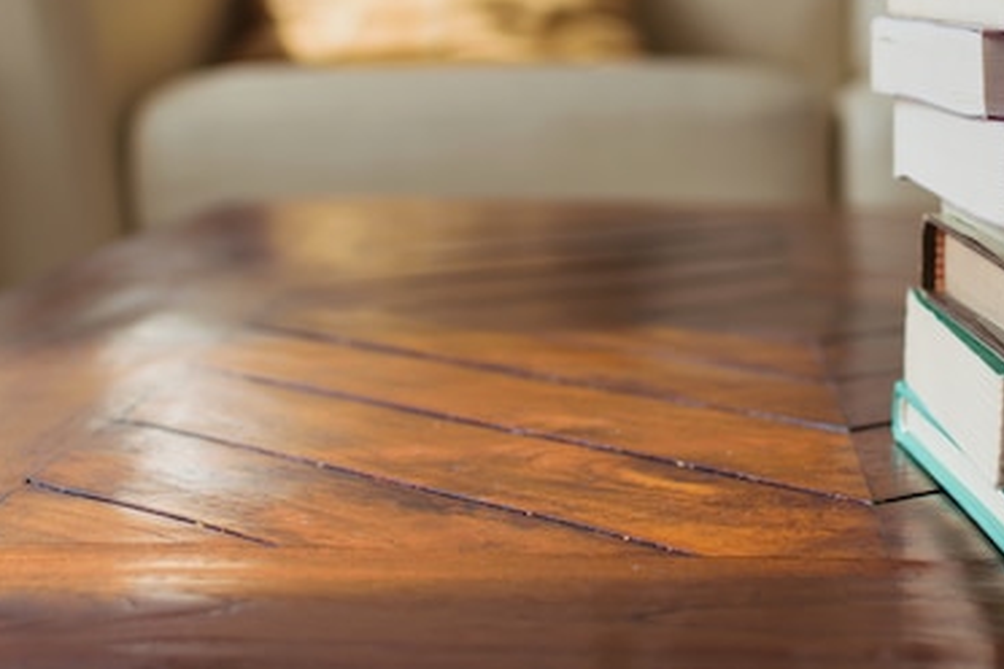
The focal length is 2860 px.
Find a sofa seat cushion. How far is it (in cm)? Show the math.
Pixel: (476, 141)
Edges: (136, 136), (827, 130)
Span in the image = √((827 − 136)² + (136 − 130)²) = 691 px
Actual span ≈ 63.6 cm
Distance from the camera = focal length × actual span / span in the image = 2860 × 63.6 / 691 = 263.2 cm
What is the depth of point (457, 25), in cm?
284.7
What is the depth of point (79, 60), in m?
2.61
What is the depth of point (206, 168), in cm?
262.8
